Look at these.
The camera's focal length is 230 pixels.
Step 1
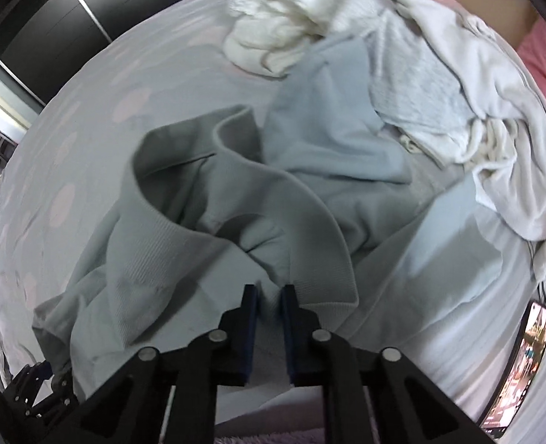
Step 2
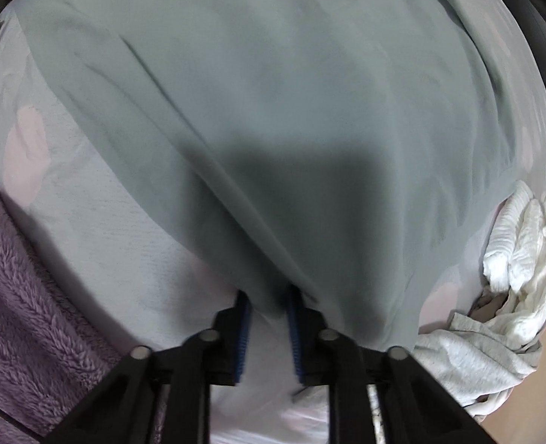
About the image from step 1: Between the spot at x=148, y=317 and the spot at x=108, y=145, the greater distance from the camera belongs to the spot at x=108, y=145.
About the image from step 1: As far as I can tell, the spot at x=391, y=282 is 0.13 meters from the camera.
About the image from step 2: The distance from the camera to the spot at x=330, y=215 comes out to 0.11 meters.
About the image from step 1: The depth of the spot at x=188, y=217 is 0.15 meters.
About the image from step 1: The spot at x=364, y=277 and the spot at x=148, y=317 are 0.14 meters apart.
